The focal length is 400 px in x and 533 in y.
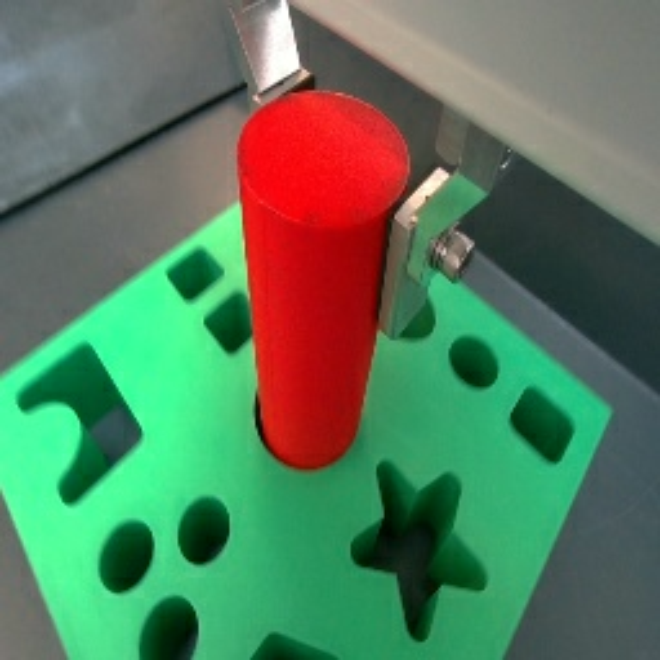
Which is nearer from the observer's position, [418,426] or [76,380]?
[418,426]

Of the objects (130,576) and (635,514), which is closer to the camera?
(130,576)

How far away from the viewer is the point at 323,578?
16.2 cm

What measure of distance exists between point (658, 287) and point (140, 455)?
0.310 m

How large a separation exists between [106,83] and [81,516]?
31.7cm

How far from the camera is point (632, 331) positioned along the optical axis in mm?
267

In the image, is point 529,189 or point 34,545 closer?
point 34,545

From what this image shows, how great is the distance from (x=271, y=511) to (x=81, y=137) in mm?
324

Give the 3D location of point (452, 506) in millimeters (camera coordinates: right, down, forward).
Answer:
(61, 63, 189)

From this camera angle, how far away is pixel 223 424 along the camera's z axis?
193 millimetres

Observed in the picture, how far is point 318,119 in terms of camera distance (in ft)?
0.403

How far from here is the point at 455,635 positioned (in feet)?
0.506

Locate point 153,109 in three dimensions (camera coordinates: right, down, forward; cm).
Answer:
(-16.4, -16.0, 38.7)

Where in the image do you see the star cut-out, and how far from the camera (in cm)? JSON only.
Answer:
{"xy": [413, 542], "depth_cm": 21.7}

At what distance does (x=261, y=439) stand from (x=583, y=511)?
18.7 cm

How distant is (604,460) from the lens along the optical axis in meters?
0.245

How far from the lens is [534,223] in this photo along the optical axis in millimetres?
292

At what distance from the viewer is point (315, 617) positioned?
15.6 centimetres
